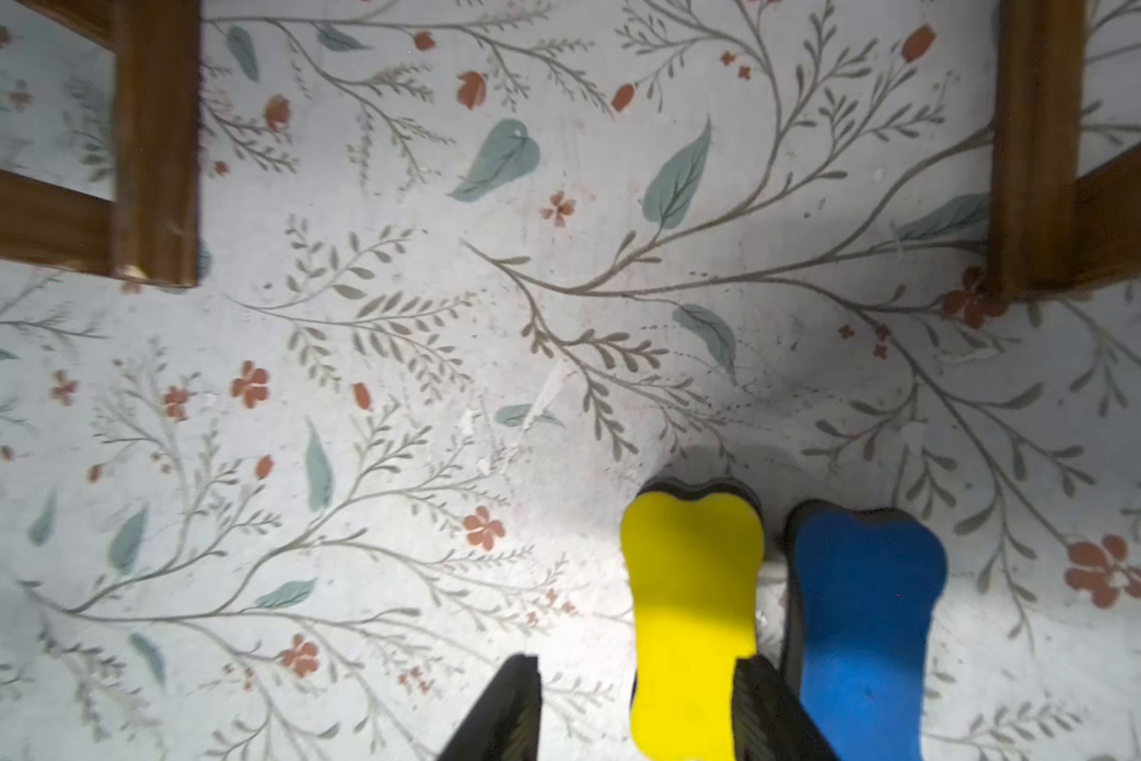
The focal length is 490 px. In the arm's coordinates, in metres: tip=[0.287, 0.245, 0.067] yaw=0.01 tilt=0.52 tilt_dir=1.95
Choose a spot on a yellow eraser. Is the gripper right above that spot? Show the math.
Yellow eraser: pixel (686, 616)
Going straight down, the gripper lands at: (672, 602)
Error right in the image ≈ 0.004 m
Error up in the image ≈ -0.004 m
Image right, in the arm's axes = (cos(yaw), sin(yaw)) = (cos(0.01), sin(0.01)) = (1.000, 0.010)
Image up, in the arm's axes = (-sin(yaw), cos(yaw)) = (-0.010, 1.000)
Move = error right · image right + error up · image up = 0.004 · (1.000, 0.010) + (-0.004) · (-0.010, 1.000) = (0.004, -0.004) m
Target = tip + move = (0.287, 0.245) + (0.004, -0.004) = (0.291, 0.241) m
Distance to move = √(0.004² + (-0.004)²) = 0.006 m
Lined up (within 0.02 m)? 0.006 < 0.02, so yes
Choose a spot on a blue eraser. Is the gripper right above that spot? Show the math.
Blue eraser: pixel (863, 640)
Going straight down, the gripper lands at: (672, 602)
Error right in the image ≈ 0.049 m
Error up in the image ≈ -0.005 m
Image right, in the arm's axes = (cos(yaw), sin(yaw)) = (cos(0.01), sin(0.01)) = (1.000, 0.010)
Image up, in the arm's axes = (-sin(yaw), cos(yaw)) = (-0.010, 1.000)
Move = error right · image right + error up · image up = 0.049 · (1.000, 0.010) + (-0.005) · (-0.010, 1.000) = (0.049, -0.005) m
Target = tip + move = (0.287, 0.245) + (0.049, -0.005) = (0.336, 0.240) m
Distance to move = √(0.049² + (-0.005)²) = 0.049 m
Lined up (within 0.02 m)? 0.049 ≥ 0.02, so no
